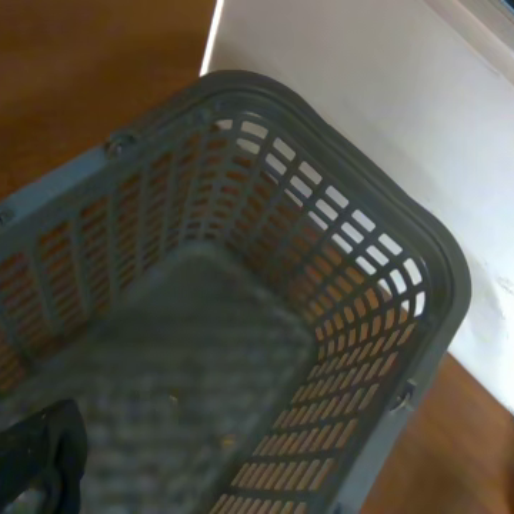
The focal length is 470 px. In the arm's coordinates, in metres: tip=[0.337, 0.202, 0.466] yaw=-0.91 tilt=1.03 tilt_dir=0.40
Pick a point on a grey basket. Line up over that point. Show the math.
Grey basket: pixel (232, 176)
Going straight down, the gripper lands at: (131, 499)
Gap right in the picture ~ 0.033 m
Gap up in the picture ~ 0.313 m
Picture right, in the arm's axes = (cos(yaw), sin(yaw)) = (cos(-0.91), sin(-0.91)) = (0.614, -0.790)
Picture up, in the arm's axes = (-sin(yaw), cos(yaw)) = (0.790, 0.614)
Move = gap right * picture right + gap up * picture up = 0.033 * (0.614, -0.790) + 0.313 * (0.790, 0.614) = (0.268, 0.166) m
Target = tip + move = (0.337, 0.202) + (0.268, 0.166) = (0.605, 0.368) m
Length of the move = sqrt(0.268**2 + 0.166**2) = 0.315 m
Lined up before moving (within 0.02 m)? 0.315 >= 0.02, so no
